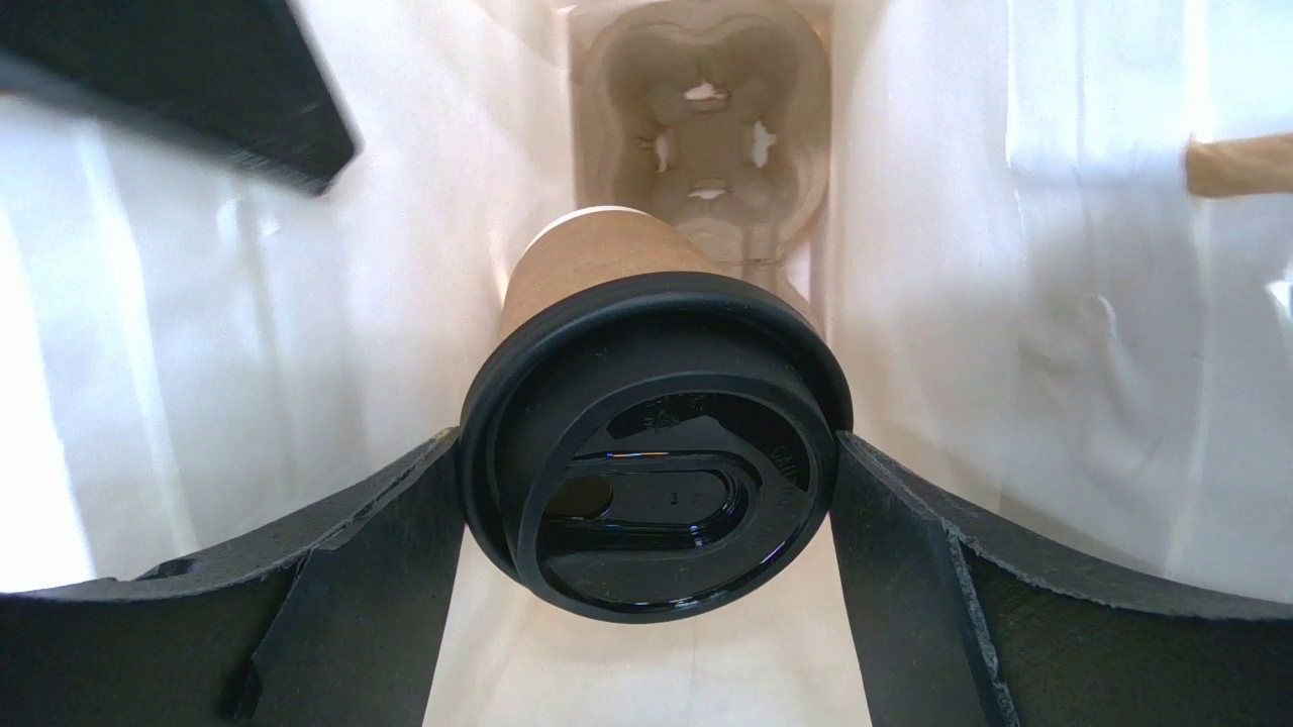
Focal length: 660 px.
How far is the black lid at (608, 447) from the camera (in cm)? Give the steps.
Physical size ≈ 7.3 cm
Endpoints: (463, 447), (834, 447)
Apparent size = 834 - 463 = 371 px
Depth = focal length * physical size / apparent size = 660 * 7.3 / 371 = 13.0 cm
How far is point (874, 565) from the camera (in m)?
0.119
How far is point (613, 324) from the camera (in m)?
0.122
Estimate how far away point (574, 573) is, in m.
0.136
